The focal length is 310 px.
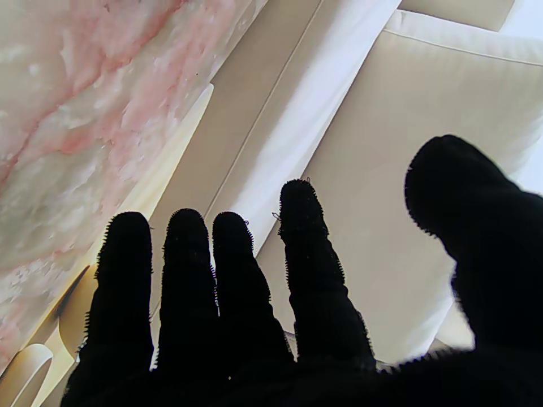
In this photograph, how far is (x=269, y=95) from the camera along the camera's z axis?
0.386 m

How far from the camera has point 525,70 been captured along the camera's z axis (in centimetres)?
39.1

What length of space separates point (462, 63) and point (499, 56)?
4.1 centimetres

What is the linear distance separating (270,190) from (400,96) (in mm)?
205

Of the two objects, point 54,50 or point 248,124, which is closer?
point 54,50

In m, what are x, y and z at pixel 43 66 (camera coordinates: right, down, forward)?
(-0.131, -0.078, 0.165)

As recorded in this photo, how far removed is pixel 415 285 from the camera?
385 mm

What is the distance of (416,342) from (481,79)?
330 millimetres

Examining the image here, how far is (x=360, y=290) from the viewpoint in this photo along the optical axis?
0.386 meters

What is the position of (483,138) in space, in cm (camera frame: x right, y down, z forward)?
(25.4, -7.9, 39.3)

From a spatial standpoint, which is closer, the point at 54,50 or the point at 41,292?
the point at 54,50

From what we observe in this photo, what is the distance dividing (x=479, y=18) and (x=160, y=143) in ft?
1.473

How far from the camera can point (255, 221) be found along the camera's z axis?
1.270ft

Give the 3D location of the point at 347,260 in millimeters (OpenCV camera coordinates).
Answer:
(91, 70, 389)

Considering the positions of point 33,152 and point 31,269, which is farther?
point 31,269

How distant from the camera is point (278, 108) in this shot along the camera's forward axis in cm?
38.6

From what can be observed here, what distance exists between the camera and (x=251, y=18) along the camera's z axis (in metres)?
0.386

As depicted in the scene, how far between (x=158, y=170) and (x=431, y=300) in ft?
1.193

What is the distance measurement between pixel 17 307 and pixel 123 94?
0.864 ft

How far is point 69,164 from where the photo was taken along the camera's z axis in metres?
0.242

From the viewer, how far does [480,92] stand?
399mm
